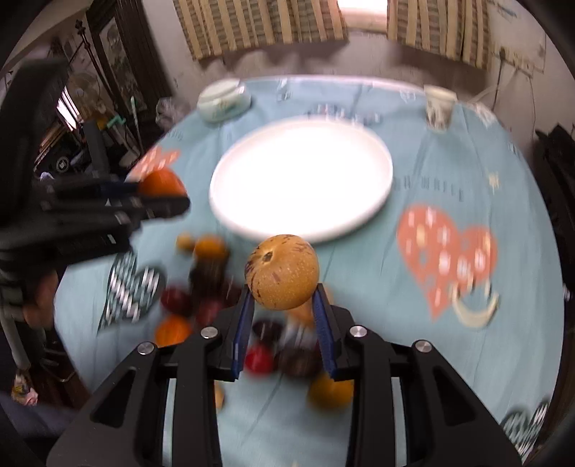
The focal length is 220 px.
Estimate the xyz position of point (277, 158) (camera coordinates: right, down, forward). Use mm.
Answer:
(-13, -123, 344)

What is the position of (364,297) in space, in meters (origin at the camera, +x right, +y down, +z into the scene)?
(0.081, 0.064, 0.208)

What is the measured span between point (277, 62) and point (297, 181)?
1042 mm

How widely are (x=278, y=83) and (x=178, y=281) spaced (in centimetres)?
61.7

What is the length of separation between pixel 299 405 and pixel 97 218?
0.698 ft

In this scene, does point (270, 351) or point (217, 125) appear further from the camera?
point (217, 125)

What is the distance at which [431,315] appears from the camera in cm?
18.1

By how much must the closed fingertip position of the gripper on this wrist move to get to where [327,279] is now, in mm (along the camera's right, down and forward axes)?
(44, 11, 97)

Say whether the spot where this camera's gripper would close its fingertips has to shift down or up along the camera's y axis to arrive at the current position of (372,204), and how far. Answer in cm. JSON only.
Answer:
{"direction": "up", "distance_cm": 7.0}

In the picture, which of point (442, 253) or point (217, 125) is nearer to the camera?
point (442, 253)

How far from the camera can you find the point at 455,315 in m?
0.172

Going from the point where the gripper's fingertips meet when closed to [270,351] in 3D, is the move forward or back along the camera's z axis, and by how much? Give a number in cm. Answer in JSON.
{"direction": "forward", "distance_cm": 5.6}

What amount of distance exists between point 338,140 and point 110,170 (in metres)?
2.121

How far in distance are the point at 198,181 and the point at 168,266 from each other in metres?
0.160

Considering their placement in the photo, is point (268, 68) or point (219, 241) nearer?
point (219, 241)

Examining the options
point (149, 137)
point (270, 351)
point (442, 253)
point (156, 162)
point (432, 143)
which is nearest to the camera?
point (270, 351)

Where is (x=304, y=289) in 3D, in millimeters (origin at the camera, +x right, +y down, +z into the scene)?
(10, 28, 109)

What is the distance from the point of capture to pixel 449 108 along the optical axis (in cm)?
28.3

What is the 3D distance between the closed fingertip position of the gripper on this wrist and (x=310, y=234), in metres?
0.100

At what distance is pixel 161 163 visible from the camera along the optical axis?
42.3 centimetres

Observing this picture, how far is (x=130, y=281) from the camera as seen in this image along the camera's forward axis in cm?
26.8

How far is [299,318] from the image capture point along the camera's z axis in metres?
0.189

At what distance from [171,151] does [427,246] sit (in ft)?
1.748

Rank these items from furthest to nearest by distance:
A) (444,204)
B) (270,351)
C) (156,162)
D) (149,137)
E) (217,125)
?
1. (149,137)
2. (217,125)
3. (156,162)
4. (444,204)
5. (270,351)

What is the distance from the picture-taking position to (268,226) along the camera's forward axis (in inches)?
10.66

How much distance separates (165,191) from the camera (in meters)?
0.139

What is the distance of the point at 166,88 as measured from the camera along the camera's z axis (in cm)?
120.2
